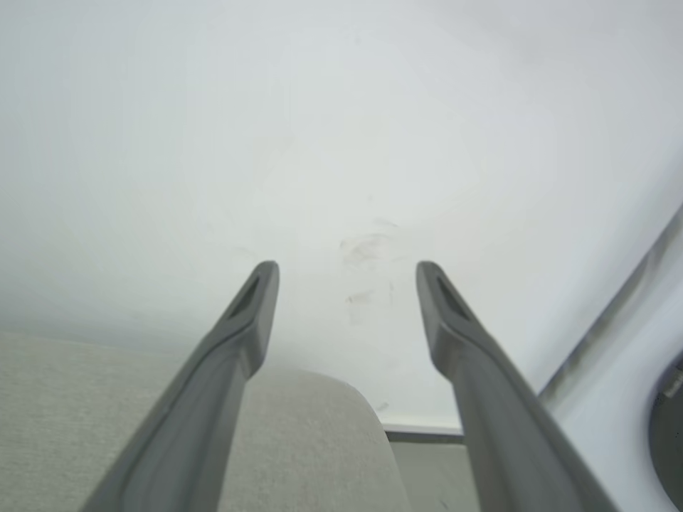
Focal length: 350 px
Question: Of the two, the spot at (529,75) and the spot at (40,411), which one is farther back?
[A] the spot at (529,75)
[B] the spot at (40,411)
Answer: [A]

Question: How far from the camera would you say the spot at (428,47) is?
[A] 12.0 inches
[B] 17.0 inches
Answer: [B]

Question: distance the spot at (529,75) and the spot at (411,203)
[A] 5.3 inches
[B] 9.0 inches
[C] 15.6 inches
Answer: [B]

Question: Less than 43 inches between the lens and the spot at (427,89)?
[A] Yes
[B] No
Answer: [A]

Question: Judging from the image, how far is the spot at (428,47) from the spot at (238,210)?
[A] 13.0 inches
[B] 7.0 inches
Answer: [A]

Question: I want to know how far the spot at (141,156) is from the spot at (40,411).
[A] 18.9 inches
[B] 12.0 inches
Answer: [B]

